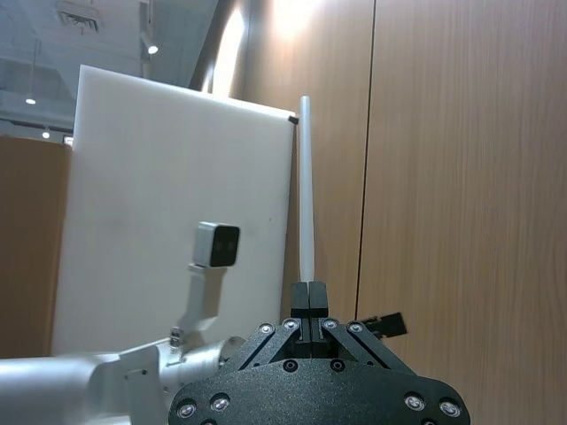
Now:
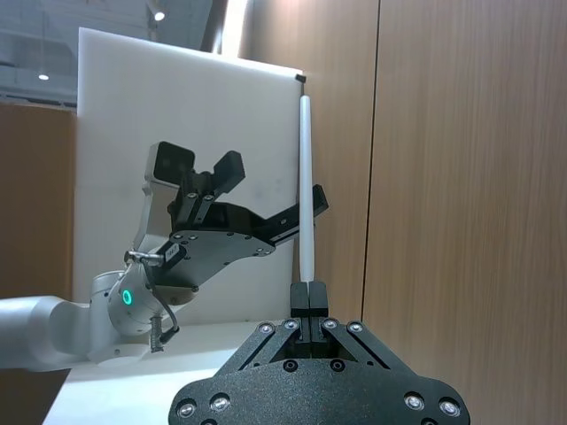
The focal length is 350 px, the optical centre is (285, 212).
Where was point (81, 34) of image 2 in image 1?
[83, 72]
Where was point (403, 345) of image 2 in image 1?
hidden
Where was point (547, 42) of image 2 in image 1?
[528, 112]
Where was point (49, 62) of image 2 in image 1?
[37, 86]
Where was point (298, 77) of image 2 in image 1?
[290, 119]
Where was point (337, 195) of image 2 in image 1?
[329, 236]
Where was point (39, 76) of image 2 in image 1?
[26, 100]
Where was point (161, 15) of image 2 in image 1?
[155, 49]
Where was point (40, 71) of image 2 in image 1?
[27, 95]
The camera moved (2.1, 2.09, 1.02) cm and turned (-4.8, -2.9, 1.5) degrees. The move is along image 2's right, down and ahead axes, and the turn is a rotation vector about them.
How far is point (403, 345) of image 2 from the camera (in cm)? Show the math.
In image 1: hidden, so can't triangulate
Depth by eye ≈ 52.2 cm
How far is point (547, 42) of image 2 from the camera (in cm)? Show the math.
In image 1: (528, 112)
Lens distortion: small
Corrected for the turn = (528, 112) rotated by (4.8, 2.9, -1.5) degrees = (560, 68)
Disparity in y = 68 - 42 = 26 px
Pixels from centre = 68 - 212 = -144 px
Depth = (focal length · move down - pixels from centre · move ahead) / disparity = (350 · 2.09 - (-144) · 1.02) / 26 = (731.5 - (-146.88)) / 26 = 878.38 / 26 = 33.8 cm
